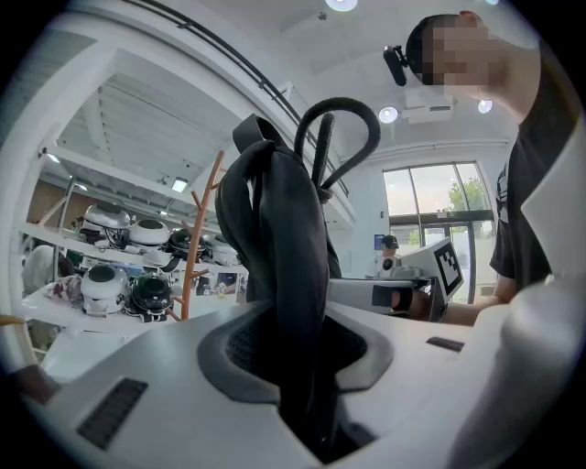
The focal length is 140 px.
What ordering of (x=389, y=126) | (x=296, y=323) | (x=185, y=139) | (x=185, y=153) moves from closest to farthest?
(x=296, y=323) < (x=185, y=139) < (x=185, y=153) < (x=389, y=126)

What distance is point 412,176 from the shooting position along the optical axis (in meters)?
3.633

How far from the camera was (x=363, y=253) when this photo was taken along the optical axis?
3840mm

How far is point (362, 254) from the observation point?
385.8 cm

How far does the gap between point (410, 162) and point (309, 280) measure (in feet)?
18.912

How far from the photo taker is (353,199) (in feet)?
14.143

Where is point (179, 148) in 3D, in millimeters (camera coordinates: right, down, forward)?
(-1740, -1293, 1549)

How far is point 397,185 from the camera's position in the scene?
384.9 cm

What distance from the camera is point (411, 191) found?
3.593m

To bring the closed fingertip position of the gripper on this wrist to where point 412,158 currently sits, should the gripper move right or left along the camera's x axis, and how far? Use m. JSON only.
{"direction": "right", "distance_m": 3.939}

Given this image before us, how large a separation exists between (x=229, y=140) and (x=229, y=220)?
210.8 cm

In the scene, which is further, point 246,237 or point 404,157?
point 404,157

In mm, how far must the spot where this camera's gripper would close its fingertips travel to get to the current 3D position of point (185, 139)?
2423

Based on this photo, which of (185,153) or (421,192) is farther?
(421,192)

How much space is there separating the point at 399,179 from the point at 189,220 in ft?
18.339

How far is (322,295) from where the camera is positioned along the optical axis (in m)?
0.081

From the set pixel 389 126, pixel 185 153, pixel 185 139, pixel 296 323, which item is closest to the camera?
pixel 296 323

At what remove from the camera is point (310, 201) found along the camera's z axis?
0.283 ft

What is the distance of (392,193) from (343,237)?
7.258ft

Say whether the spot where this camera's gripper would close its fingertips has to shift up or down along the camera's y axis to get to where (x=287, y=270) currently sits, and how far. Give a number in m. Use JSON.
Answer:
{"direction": "up", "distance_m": 0.032}

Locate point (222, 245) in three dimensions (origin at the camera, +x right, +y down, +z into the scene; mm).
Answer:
(-629, 108, 1137)

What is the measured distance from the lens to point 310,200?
3.41 inches

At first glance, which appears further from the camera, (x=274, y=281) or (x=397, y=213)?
(x=397, y=213)

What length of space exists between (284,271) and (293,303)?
20mm

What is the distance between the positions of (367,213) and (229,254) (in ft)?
13.633

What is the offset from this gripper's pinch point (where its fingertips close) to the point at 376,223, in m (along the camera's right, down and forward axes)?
(2.500, -0.380, 3.749)

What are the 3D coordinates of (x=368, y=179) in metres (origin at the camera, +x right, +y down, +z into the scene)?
(2.532, -1.843, 4.240)
